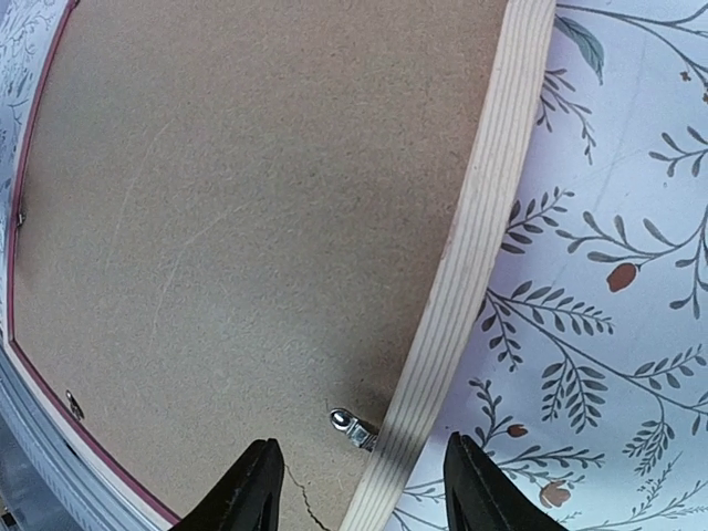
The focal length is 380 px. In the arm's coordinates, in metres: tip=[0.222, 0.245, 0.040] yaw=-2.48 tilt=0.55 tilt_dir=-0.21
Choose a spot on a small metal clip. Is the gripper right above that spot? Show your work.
Small metal clip: at (360, 431)
Where the gripper would land: (378, 433)
Offset right in the image ~ -0.009 m
Offset up in the image ~ -0.005 m
Image right, in the arm's axes = (cos(yaw), sin(yaw)) = (cos(-2.48), sin(-2.48)) = (-0.789, -0.614)
Image up, in the arm's axes = (-sin(yaw), cos(yaw)) = (0.614, -0.789)
Move = offset right * image right + offset up * image up = -0.009 * (-0.789, -0.614) + (-0.005) * (0.614, -0.789) = (0.004, 0.009) m
New position = tip + move = (0.222, 0.245) + (0.004, 0.009) = (0.226, 0.254) m
Length of the move = sqrt(0.004**2 + 0.009**2) = 0.010 m
Lined up (within 0.02 m)? 0.010 < 0.02, so yes
